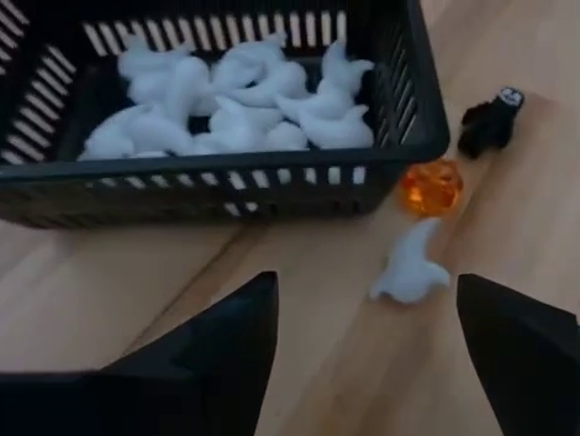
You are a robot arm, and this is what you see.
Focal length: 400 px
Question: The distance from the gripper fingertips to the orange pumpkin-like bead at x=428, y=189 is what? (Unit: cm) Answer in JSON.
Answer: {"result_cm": 5.6}

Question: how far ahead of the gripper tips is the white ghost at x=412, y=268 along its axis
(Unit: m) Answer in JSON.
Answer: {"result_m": 0.025}

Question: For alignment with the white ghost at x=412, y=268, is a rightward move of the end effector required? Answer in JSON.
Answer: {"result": true}

